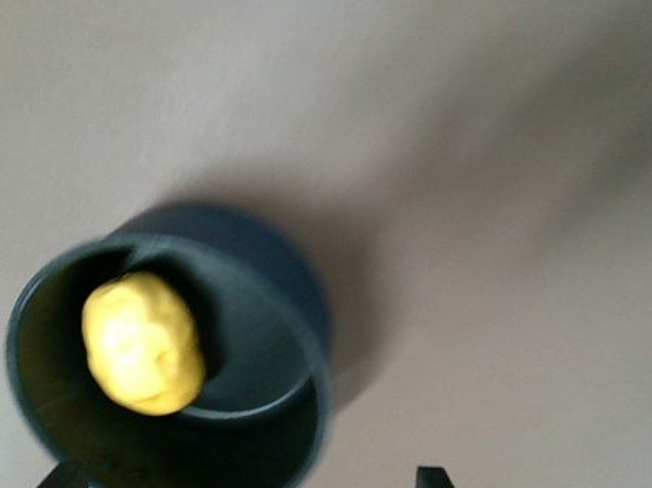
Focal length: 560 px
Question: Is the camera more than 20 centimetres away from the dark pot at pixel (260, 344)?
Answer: yes

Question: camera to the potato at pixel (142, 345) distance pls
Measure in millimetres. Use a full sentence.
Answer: The camera sees the potato at pixel (142, 345) at a depth of 288 millimetres.

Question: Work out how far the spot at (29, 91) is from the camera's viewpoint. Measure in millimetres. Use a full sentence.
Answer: Along the camera's viewing axis, the spot at (29, 91) is 320 millimetres out.

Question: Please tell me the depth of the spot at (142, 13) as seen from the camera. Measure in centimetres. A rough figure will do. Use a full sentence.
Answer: The camera sees the spot at (142, 13) at a depth of 30 centimetres.

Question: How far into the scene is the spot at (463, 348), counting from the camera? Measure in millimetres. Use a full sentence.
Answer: The z-distance from the camera to the spot at (463, 348) is 341 millimetres.

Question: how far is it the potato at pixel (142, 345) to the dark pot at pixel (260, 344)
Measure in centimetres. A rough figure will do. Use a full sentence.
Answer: Taking depth into account, the potato at pixel (142, 345) and the dark pot at pixel (260, 344) are 8 centimetres apart.

